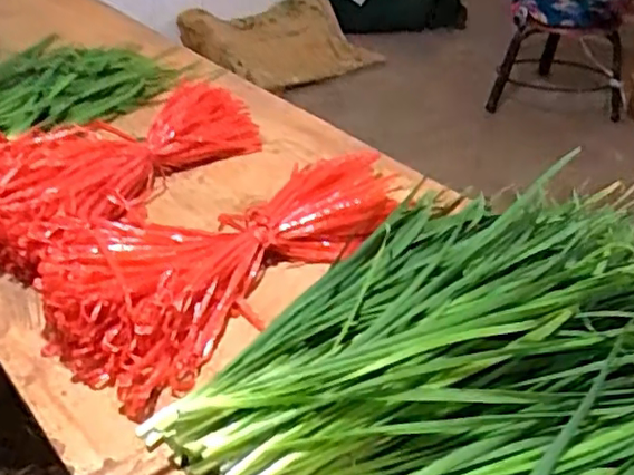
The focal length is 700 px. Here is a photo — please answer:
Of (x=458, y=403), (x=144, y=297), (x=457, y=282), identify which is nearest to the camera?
(x=458, y=403)

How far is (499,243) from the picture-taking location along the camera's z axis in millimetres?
560

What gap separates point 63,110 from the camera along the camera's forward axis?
81.7 cm

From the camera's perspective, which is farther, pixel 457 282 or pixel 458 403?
pixel 457 282

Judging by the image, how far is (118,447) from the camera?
19.15 inches

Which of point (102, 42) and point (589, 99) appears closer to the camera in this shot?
point (102, 42)

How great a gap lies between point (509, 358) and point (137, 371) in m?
0.274

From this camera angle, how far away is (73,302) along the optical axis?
52.8 centimetres

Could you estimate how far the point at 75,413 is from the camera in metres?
0.509

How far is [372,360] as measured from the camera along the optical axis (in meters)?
0.438

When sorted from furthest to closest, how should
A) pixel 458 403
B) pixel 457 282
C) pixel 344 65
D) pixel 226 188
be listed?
pixel 344 65, pixel 226 188, pixel 457 282, pixel 458 403

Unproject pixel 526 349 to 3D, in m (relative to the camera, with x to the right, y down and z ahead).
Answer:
(0.142, 0.076, 0.474)

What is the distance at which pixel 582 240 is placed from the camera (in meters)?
0.564

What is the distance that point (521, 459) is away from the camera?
1.444 feet

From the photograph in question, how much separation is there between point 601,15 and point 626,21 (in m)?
0.637

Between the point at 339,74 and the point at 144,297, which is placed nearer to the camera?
the point at 144,297

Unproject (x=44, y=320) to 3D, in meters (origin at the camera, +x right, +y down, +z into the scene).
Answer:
(-0.229, 0.070, 0.582)

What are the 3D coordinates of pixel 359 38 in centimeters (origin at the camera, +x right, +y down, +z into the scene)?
(14.6, -67.9, 237.8)

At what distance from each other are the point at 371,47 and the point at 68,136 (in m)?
1.739

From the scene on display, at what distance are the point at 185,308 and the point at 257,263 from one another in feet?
0.316

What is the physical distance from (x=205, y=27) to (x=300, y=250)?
1.655 meters

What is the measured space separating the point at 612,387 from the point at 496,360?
96mm

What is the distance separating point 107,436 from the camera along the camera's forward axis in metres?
0.494
